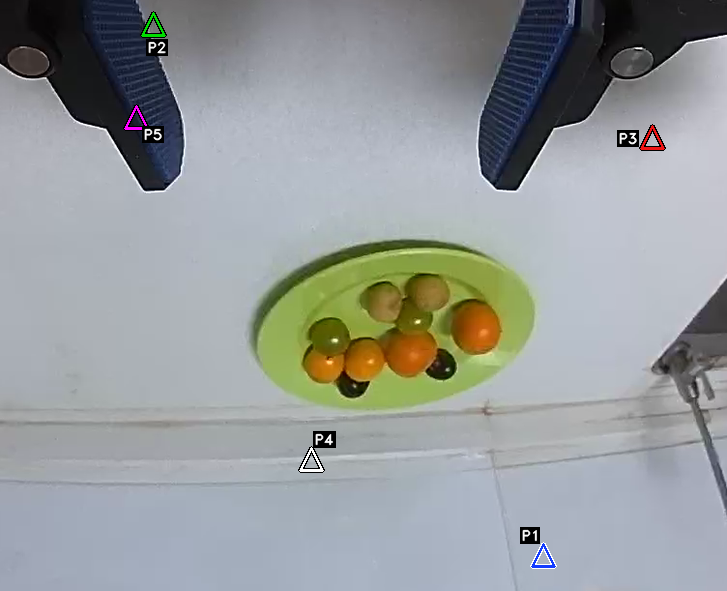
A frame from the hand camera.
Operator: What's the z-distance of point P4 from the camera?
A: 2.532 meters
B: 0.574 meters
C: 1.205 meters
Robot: B
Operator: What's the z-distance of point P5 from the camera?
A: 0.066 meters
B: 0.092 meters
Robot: B
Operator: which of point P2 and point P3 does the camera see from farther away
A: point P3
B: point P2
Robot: A
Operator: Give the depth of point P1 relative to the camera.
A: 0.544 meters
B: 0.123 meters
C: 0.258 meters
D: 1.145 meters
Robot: A
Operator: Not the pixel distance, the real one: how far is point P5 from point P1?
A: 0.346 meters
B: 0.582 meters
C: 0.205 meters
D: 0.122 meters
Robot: B
